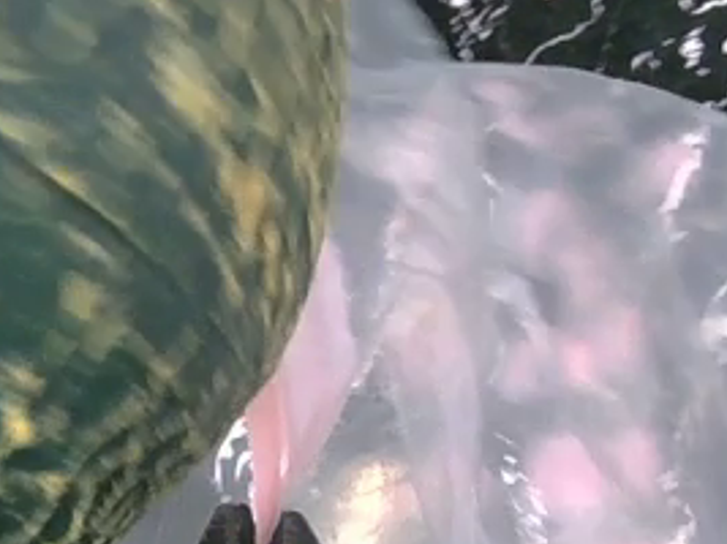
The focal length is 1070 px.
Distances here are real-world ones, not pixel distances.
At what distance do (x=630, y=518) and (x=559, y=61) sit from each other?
0.181 meters

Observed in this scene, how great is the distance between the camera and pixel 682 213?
0.416 metres

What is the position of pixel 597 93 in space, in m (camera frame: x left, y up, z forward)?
(-0.090, 0.068, 0.432)

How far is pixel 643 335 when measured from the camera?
41.2 centimetres

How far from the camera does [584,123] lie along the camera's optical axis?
431 millimetres

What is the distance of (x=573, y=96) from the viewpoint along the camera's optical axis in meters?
0.435

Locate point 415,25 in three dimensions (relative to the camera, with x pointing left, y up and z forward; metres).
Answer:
(-0.020, 0.101, 0.460)

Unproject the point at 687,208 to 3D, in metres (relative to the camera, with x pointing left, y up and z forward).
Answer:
(-0.121, 0.023, 0.416)

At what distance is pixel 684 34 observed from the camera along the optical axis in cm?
42.4

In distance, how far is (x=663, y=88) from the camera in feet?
1.391

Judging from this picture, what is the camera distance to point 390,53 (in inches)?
17.61

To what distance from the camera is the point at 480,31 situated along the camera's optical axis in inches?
17.85

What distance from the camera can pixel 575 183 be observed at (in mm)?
427
